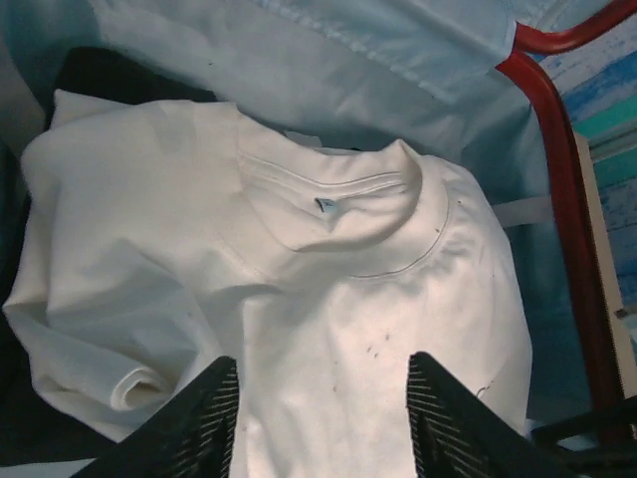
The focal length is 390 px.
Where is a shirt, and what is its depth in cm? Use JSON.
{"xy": [299, 299], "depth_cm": 22.4}
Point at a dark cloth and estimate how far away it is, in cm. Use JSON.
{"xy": [119, 75], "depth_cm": 22.2}
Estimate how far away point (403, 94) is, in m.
0.362
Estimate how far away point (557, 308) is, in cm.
32.2
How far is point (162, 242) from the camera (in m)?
0.210
